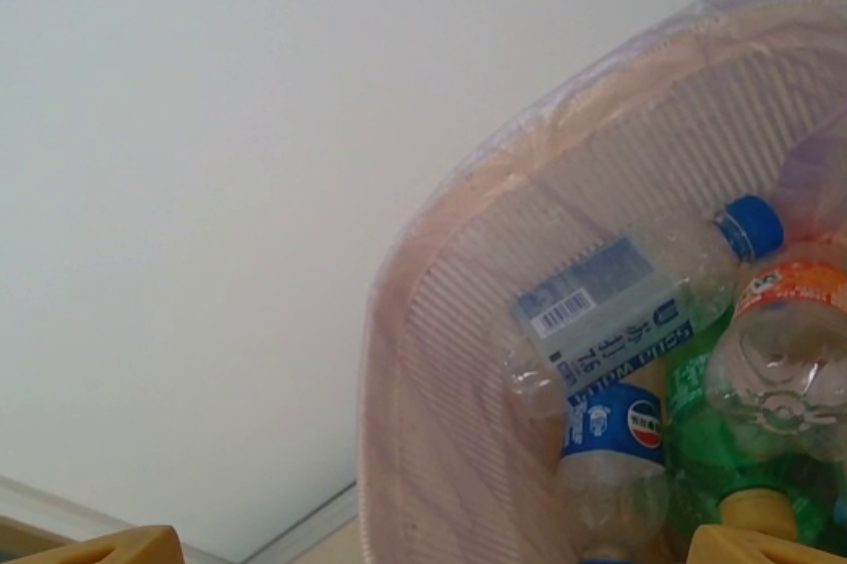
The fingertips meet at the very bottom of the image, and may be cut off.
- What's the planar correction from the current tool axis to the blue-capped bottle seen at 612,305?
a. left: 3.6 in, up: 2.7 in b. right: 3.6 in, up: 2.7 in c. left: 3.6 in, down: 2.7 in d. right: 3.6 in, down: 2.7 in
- d. right: 3.6 in, down: 2.7 in
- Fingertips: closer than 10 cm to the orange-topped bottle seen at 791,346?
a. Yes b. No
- b. No
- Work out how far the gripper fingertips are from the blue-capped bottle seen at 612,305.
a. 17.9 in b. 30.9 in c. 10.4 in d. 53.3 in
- c. 10.4 in
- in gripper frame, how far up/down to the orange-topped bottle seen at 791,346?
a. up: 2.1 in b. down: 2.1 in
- b. down: 2.1 in
